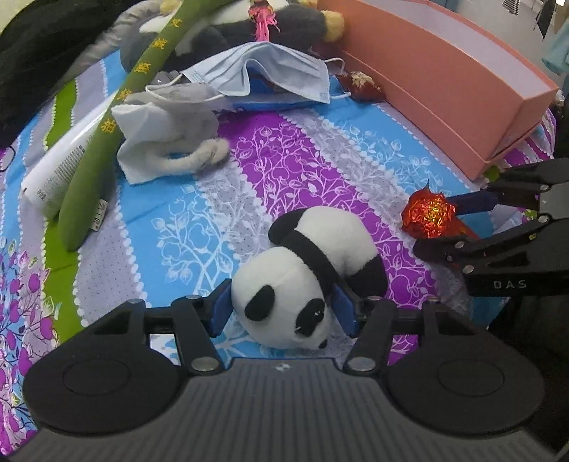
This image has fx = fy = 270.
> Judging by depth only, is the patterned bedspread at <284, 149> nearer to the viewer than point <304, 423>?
no
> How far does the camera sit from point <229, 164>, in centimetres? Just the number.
24.2
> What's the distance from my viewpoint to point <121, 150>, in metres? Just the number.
0.212
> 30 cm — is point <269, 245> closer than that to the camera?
yes
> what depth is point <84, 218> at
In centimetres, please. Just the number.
19.6
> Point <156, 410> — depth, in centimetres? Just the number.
4.0
